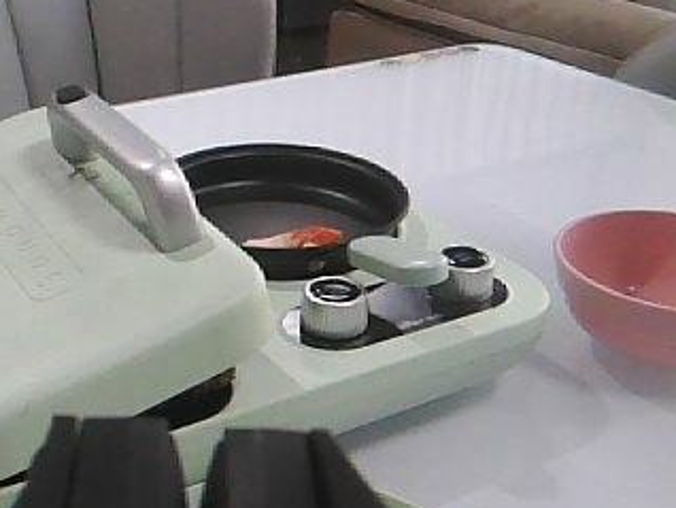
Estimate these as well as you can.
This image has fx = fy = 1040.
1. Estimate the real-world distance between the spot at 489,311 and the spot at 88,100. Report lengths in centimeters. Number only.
23.9
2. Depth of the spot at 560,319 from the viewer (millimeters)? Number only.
685
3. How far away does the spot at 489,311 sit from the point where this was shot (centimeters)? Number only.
56.8
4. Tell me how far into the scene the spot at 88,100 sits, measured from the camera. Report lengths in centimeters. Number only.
53.0
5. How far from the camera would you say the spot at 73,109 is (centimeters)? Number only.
52.5
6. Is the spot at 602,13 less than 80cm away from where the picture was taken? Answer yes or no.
No.
